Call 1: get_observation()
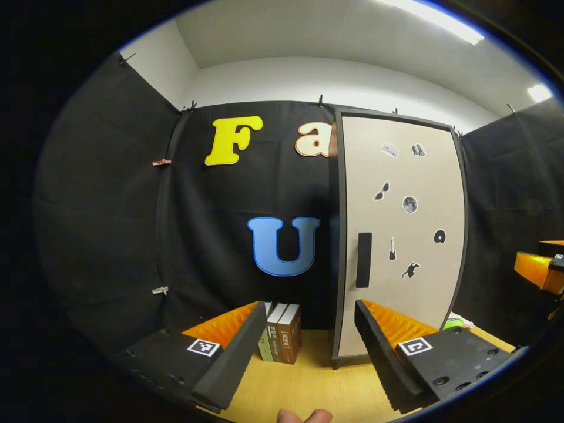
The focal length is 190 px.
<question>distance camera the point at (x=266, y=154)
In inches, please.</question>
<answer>It's about 33.0 inches away.</answer>
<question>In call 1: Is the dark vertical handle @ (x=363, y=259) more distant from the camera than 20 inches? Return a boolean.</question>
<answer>false</answer>
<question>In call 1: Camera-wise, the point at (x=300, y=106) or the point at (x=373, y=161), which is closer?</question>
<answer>Looks like the point at (x=373, y=161).</answer>
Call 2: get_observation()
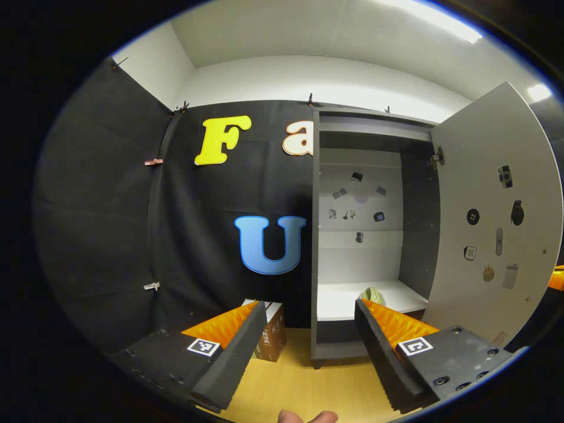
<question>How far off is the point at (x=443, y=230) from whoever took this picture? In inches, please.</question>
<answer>That's 14.0 inches.</answer>
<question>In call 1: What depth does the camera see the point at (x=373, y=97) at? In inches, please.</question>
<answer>Roughly 32.0 inches from the viewpoint.</answer>
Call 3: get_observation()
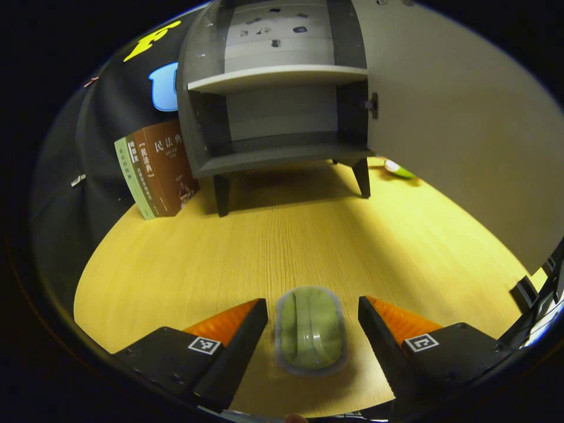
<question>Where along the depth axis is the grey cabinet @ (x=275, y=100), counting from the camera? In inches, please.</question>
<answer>19.2 inches from the camera.</answer>
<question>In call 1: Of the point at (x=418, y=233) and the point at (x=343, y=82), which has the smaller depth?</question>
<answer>The point at (x=418, y=233), by the look of it.</answer>
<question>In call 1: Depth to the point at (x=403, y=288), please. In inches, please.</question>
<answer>13.6 inches, roughly.</answer>
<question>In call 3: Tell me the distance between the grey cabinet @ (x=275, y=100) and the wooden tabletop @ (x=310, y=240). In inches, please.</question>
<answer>It comes to 19.2 inches.</answer>
